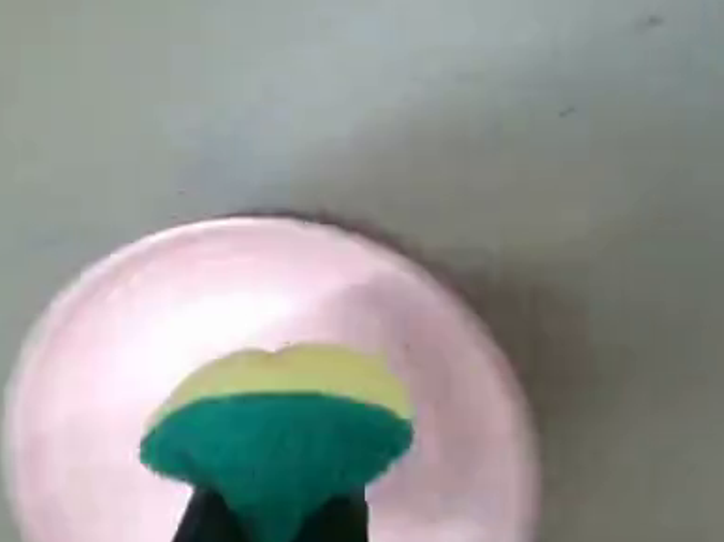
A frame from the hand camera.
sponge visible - yes
